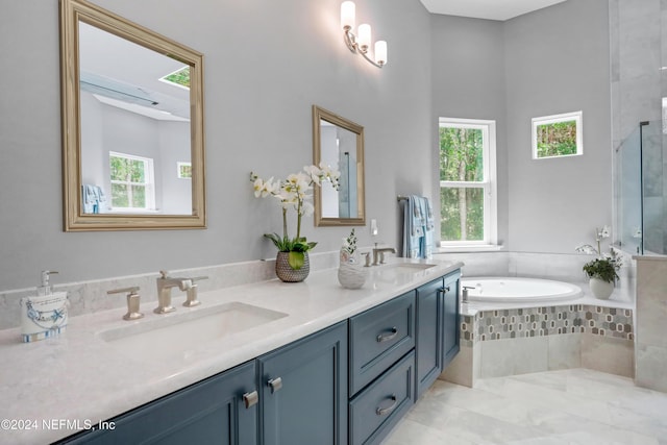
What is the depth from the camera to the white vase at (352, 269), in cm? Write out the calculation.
Edges: (347, 251), (347, 289)
Actual size parallel to the image plane ≈ 15.5 cm
Apparent size = 289 − 251 = 38 px
Focal length ≈ 350 px
Depth = focal length × actual size ÷ apparent size = 350 × 15.5 ÷ 38 = 142.8 cm
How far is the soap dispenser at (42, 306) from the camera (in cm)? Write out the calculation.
Edges: (44, 270), (45, 338)
Actual size parallel to the image plane ≈ 16.0 cm
Apparent size = √((45 − 44)² + (338 − 270)²) = 68 px
Depth = focal length × actual size ÷ apparent size = 350 × 16.0 ÷ 68 = 82.4 cm
